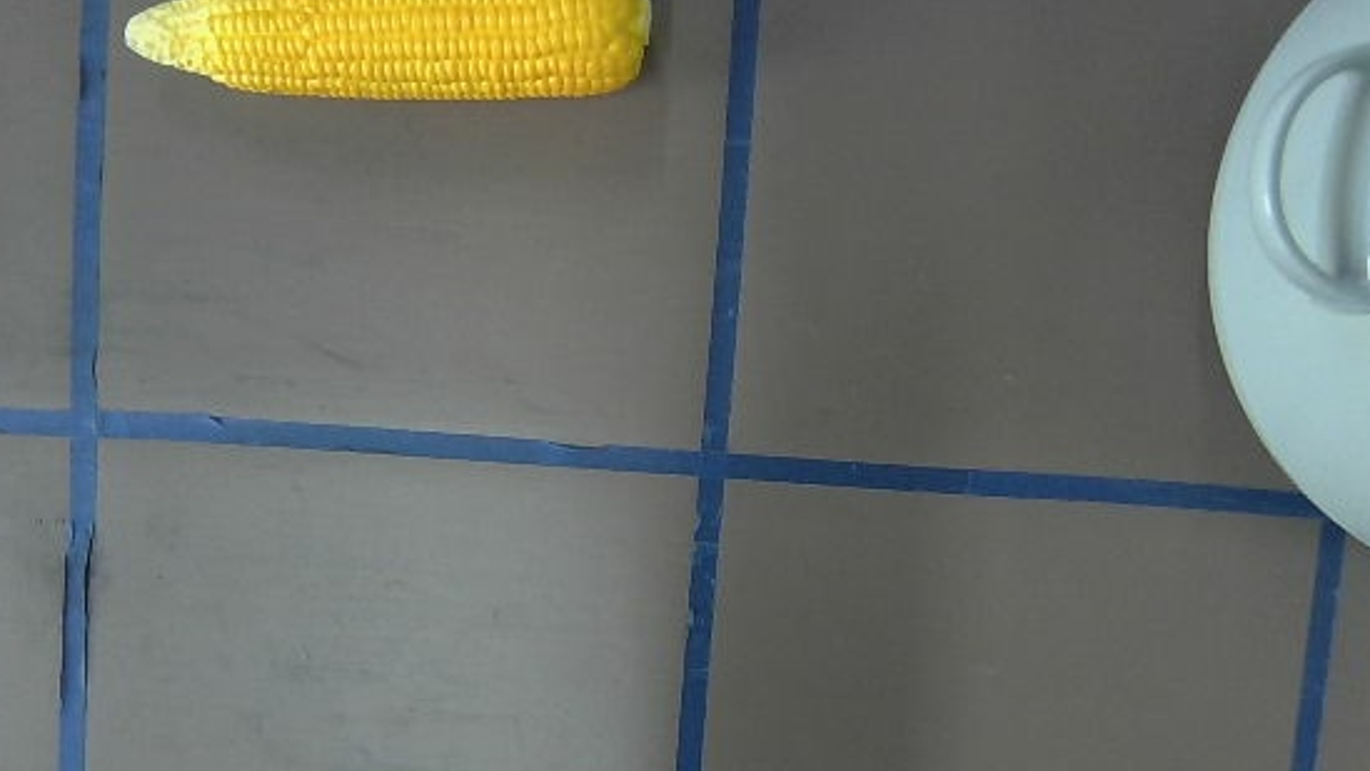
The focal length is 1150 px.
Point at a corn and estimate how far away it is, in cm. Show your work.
Pixel: (403, 23)
Opposite edges: (125, 38), (649, 17)
Span in pixels = sqrt((649 - 125)**2 + (38 - 17)**2) = 524 px
True span ~ 18.4 cm
Distance = focal length * true span / span in pixels = 1150 * 18.4 / 524 = 40.4 cm
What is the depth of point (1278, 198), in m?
0.313
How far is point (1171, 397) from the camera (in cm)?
43.8
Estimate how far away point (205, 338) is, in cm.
43.7
